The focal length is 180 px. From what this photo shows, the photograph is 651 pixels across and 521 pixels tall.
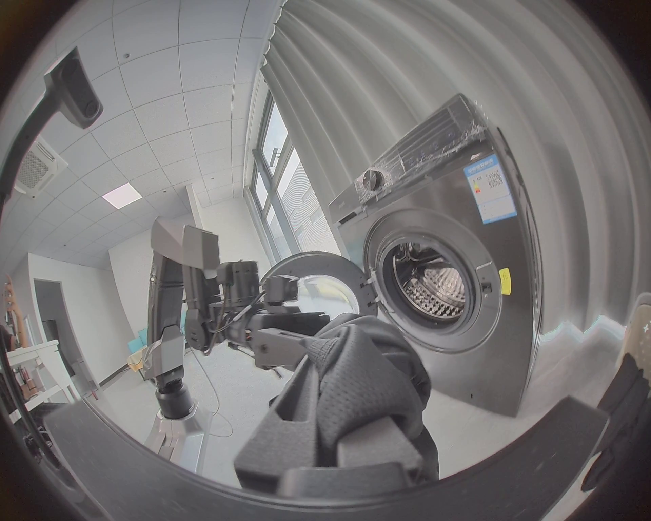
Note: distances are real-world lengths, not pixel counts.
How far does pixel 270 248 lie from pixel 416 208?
150.26 inches

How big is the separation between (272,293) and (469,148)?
1.292 ft

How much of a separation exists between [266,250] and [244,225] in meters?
0.79

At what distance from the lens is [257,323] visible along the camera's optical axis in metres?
0.18

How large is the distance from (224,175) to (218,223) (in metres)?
1.14

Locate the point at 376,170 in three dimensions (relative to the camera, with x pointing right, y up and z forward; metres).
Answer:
(0.135, 0.242, 0.432)

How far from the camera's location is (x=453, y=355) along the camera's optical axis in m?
0.41

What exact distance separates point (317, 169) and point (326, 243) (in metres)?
1.07

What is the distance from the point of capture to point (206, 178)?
2.76m

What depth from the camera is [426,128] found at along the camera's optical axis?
272 millimetres

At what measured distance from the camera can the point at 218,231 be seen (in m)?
3.60

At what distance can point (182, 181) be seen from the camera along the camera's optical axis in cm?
245.7

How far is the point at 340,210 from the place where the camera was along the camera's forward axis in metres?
0.63

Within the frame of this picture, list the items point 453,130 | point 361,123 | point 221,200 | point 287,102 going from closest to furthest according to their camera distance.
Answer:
point 453,130 → point 361,123 → point 287,102 → point 221,200

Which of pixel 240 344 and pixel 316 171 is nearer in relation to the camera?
pixel 240 344

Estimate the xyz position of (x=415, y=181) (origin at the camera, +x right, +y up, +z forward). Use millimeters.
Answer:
(200, 176, 347)

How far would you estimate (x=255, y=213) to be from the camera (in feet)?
12.56

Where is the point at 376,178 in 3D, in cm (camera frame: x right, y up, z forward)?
(13.3, 21.5, 42.6)

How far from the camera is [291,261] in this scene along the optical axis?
580 mm

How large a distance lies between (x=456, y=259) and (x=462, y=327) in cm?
18.9

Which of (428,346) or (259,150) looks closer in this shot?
(428,346)

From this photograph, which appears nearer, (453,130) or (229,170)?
(453,130)

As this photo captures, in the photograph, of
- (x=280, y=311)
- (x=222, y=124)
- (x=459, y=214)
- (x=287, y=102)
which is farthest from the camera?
(x=222, y=124)
